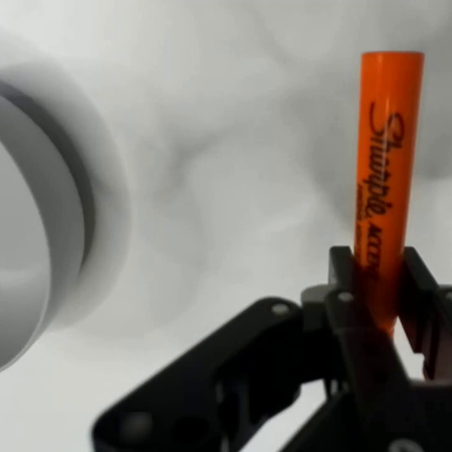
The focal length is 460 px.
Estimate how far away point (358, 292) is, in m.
0.133
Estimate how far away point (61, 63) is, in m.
0.255
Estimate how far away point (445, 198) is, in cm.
23.6
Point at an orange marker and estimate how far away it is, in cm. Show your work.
Location: (388, 157)
Edge pixels: (356, 190), (408, 194)
Span in pixels = sqrt((408 - 356)^2 + (194 - 190)^2) = 52 px
Physical span ≈ 1.6 cm
Distance = focal length * physical span / span in pixels = 460 * 1.6 / 52 = 14.2 cm
